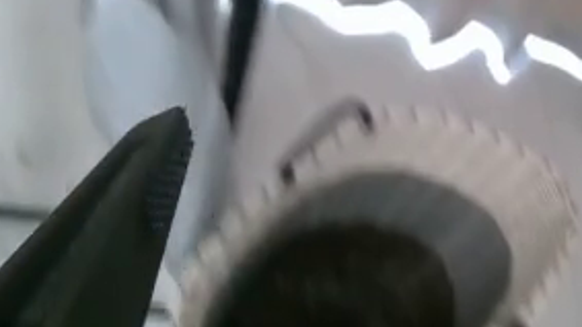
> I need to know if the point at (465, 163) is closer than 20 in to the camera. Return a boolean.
false
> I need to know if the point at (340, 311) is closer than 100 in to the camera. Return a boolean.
true
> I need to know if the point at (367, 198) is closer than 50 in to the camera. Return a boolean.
true
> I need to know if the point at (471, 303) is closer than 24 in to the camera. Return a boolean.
false
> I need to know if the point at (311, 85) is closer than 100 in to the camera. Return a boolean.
true
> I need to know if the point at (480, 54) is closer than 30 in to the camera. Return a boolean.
false
